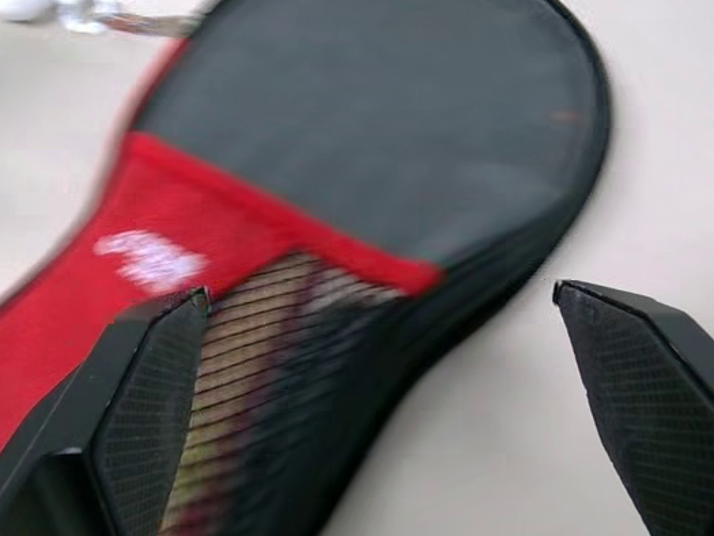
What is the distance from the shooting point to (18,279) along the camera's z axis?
0.652 ft

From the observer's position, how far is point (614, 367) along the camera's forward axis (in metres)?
0.09

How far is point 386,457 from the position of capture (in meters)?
0.17

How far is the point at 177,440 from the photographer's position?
0.09 meters

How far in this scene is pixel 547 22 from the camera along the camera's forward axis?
0.24 metres

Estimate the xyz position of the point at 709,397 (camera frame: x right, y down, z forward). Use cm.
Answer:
(4.3, 1.6, 6.7)

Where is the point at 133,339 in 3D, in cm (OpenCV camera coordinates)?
(-3.1, 1.0, 7.2)

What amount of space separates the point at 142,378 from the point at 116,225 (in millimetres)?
133

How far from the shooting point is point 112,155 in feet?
0.73

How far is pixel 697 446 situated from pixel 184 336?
0.07m

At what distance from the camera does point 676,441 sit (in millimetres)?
72

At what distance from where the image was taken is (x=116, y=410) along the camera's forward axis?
6.3 centimetres

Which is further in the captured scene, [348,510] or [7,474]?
[348,510]

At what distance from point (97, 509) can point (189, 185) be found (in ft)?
0.49

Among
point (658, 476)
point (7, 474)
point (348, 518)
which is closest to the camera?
point (7, 474)

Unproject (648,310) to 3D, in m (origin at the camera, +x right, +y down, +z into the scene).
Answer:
(0.043, 0.006, 0.082)

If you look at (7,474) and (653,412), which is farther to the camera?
(653,412)

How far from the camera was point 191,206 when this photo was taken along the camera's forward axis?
18.9 cm

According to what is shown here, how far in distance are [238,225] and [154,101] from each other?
83mm

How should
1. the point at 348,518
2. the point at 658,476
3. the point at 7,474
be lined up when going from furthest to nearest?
1. the point at 348,518
2. the point at 658,476
3. the point at 7,474

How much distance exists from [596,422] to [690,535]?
2.6 cm
